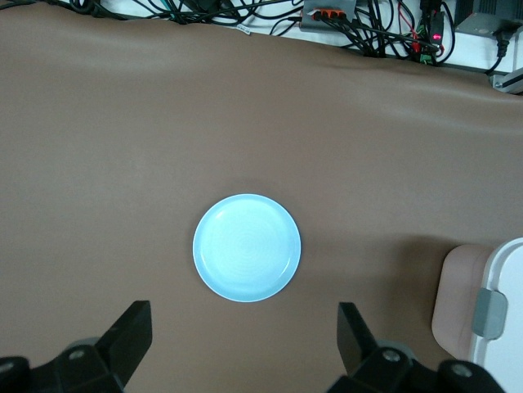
what's the forward distance to the light blue plate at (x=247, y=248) from the fingertips along the tool axis
(Unit: millimetres) Digits only.
Answer: 393
